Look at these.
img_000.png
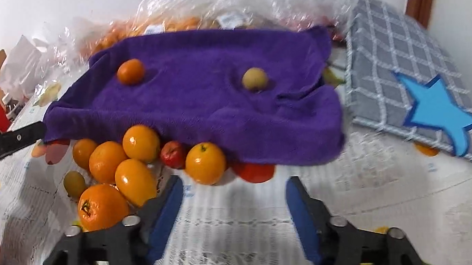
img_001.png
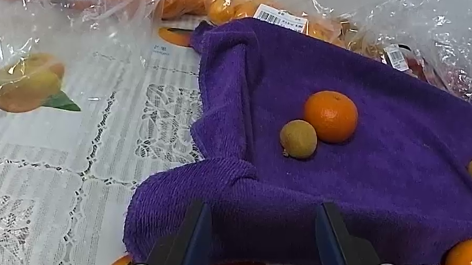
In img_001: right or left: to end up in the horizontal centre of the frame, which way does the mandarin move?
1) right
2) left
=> 2
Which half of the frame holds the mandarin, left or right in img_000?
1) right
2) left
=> 2
